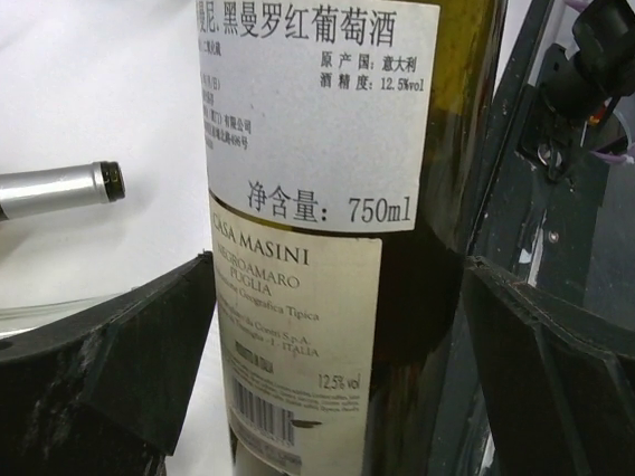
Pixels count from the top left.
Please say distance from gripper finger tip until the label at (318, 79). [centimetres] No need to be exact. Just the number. 8
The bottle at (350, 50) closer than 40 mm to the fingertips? no
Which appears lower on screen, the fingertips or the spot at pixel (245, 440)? the spot at pixel (245, 440)
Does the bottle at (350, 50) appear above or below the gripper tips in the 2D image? above
